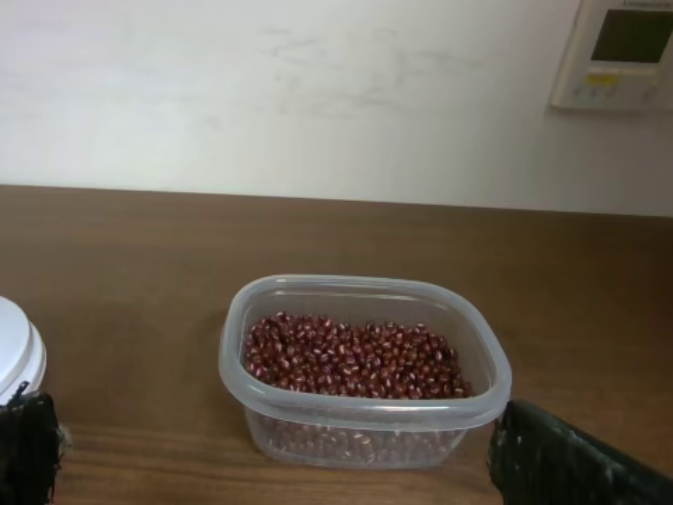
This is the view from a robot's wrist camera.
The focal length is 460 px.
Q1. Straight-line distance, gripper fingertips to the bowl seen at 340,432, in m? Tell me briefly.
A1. The distance from the fingertips to the bowl seen at 340,432 is 0.159m.

